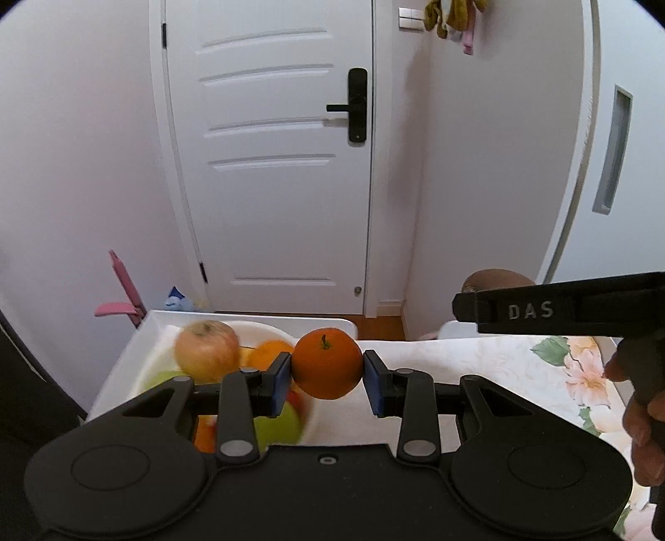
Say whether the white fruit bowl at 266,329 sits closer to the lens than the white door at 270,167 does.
Yes
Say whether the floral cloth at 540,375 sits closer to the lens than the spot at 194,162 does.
Yes
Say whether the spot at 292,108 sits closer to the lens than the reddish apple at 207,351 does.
No
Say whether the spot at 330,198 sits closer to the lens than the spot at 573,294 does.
No
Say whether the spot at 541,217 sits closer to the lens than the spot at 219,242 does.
Yes
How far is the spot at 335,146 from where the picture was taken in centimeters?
Approximately 103.5 centimeters
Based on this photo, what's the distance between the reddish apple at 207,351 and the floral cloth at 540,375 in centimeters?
Approximately 39.4 centimeters
